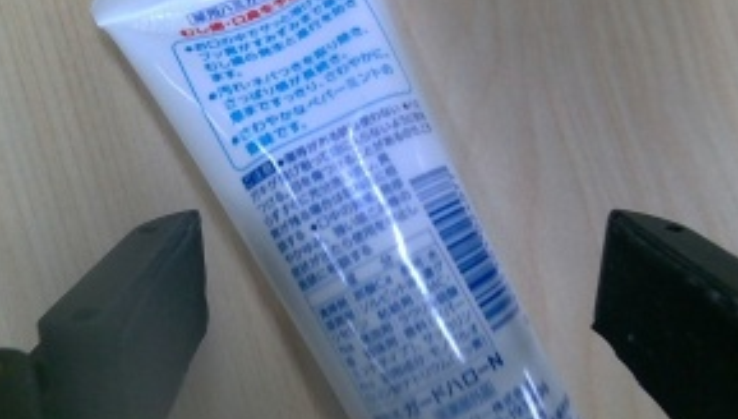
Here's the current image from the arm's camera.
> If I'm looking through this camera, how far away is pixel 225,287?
Approx. 128 mm.
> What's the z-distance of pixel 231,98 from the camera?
Approx. 111 mm.
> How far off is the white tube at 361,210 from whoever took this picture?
Approx. 104 mm.
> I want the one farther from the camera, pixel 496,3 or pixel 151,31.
Pixel 496,3.
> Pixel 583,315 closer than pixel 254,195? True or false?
False.
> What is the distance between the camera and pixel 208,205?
Approx. 128 mm.
